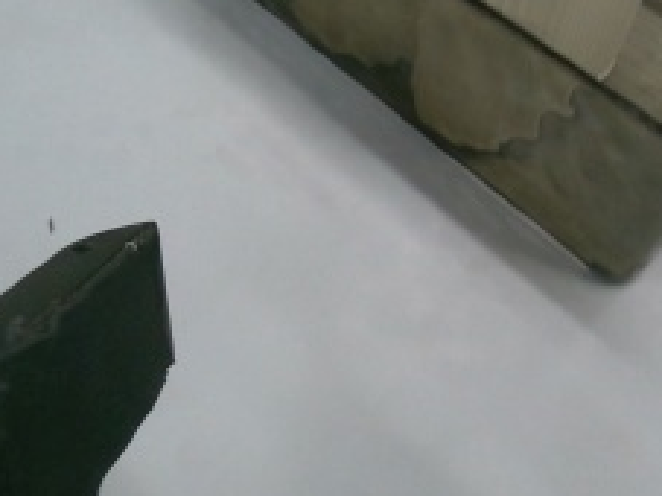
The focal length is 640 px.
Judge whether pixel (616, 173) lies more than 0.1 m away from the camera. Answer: yes
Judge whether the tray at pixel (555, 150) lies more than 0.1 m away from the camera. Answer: yes
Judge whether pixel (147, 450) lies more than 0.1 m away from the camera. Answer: yes
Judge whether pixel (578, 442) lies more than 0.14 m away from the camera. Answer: yes
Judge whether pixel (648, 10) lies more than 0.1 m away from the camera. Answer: yes
